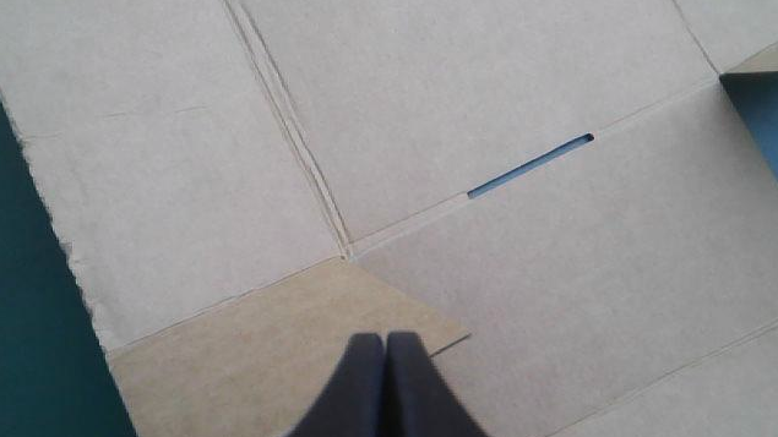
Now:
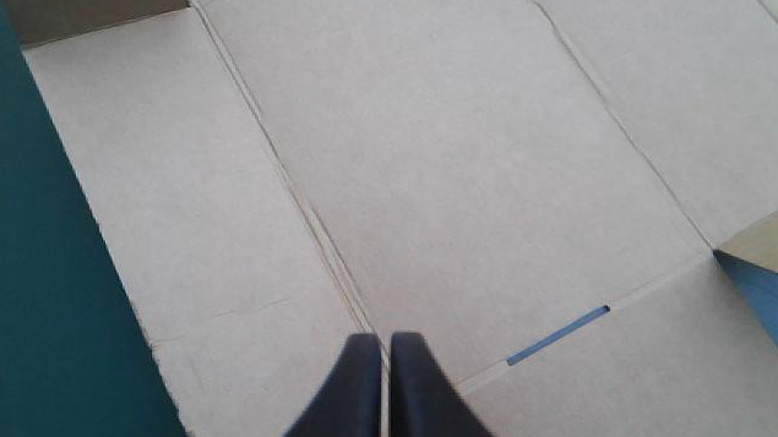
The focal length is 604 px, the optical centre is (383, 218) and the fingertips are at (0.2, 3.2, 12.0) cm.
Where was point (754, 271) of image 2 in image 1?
[766, 101]
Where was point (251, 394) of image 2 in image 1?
[149, 208]
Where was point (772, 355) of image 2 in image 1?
[774, 195]
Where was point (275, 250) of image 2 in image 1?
[192, 48]
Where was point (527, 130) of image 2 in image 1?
out of view
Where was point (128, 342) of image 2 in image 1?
out of view
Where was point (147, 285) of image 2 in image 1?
[21, 71]
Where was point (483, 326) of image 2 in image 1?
[443, 153]
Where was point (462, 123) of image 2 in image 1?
out of view
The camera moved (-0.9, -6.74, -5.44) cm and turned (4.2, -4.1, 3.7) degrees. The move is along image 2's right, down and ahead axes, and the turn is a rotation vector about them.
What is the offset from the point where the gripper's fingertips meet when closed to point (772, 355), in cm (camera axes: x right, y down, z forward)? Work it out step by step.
In image 1: (774, 195)
Lens distortion: small
Without the rotation = (774, 195) rotated by (-4.2, 4.1, -3.7) degrees = (837, 211)
Disparity in y = 211 - 355 = -144 px
Pixels from centre = 211 - 218 = -7 px
Depth = (focal length * move down - pixels from centre * move ahead) / disparity = (604 * (-6.74) - (-7) * (-5.44)) / (-144) = (-4070.96 - 38.08) / (-144) = -4109.04 / (-144) = 28.5 cm
Right of the camera ≈ 18.1 cm
Down from the camera ≈ 6.4 cm
From the fingertips = (right, down, depth) - fingertips = (18.1, 6.4, 28.5) - (0.2, 3.2, 12.0) = (17.9, 3.2, 16.5) cm
If I closed now, would that point be between the fingertips? no
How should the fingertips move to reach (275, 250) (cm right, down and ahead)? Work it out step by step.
In image 1: (192, 48)
Lens distortion: small
Without the rotation = (192, 48) rotated by (-4.2, 4.1, -3.7) degrees = (233, 109)
Disparity in y = 109 - 250 = -141 px
Pixels from centre = 109 - 218 = -109 px
Depth = (focal length * move down - pixels from centre * move ahead) / disparity = (604 * (-6.74) - (-109) * (-5.44)) / (-141) = (-4070.96 - 592.96) / (-141) = -4663.92 / (-141) = 33.1 cm
Right of the camera = (x - centre x) * depth / focal length = (275 - 383) * 33.1 / 604 = -5.9 cm
Down from the camera = (y - centre y) * depth / focal length = (250 - 218) * 33.1 / 604 = 1.8 cm
From the fingertips = (right, down, depth) - fingertips = (-5.9, 1.8, 33.1) - (0.2, 3.2, 12.0) = (-6.1, -1.4, 21.1) cm
If I closed now, would that point be between the fingertips? no
